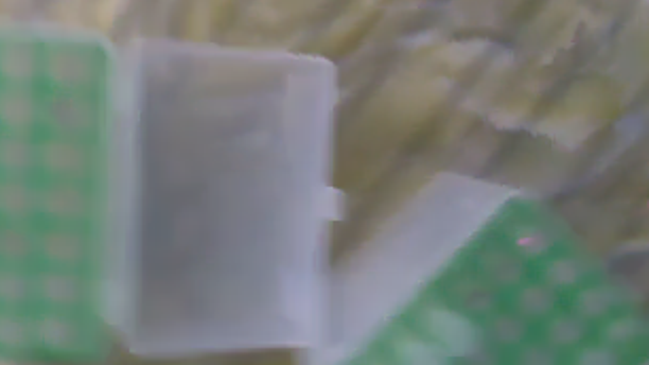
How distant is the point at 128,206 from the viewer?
1.226 feet

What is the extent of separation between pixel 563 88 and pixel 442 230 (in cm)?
13.8

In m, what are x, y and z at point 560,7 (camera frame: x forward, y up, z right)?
(0.521, 0.095, 0.128)

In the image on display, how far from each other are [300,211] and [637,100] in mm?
209

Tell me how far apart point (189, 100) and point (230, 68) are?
0.03 meters

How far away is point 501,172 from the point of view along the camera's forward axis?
527 millimetres

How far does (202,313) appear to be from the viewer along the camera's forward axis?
0.42 m

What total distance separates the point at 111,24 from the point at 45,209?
0.512 ft

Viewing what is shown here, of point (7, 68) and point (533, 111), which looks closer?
point (7, 68)

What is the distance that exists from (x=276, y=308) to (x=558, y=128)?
0.636 feet

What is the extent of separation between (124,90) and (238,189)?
0.486 ft

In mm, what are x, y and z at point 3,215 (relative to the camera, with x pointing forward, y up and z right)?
(364, -13, -123)

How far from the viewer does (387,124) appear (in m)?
0.52

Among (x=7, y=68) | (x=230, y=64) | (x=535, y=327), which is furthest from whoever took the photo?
(x=230, y=64)

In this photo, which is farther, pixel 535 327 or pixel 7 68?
pixel 535 327

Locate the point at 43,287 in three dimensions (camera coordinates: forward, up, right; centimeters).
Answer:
(37.0, -4.1, -10.9)

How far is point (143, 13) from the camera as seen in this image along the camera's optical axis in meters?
0.49

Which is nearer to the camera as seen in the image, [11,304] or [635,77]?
[11,304]

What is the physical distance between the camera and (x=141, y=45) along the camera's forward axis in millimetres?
495

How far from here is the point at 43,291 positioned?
1.213 feet

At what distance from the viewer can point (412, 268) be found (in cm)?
42.6

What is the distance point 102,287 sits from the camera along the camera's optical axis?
374 millimetres

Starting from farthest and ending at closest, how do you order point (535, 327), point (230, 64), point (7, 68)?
point (230, 64) → point (535, 327) → point (7, 68)
